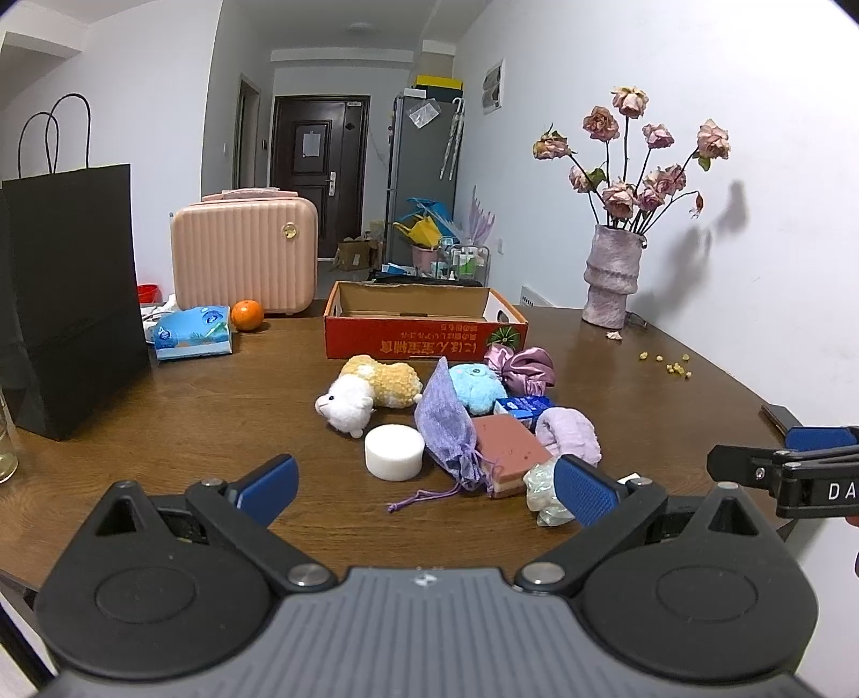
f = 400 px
**Which side border of the image, right or left, has less space between it and the lilac towel roll?
A. left
B. right**
B

**After rotating the image 360 degrees, does the lilac towel roll appear to the left of the white round sponge?
A. yes
B. no**
B

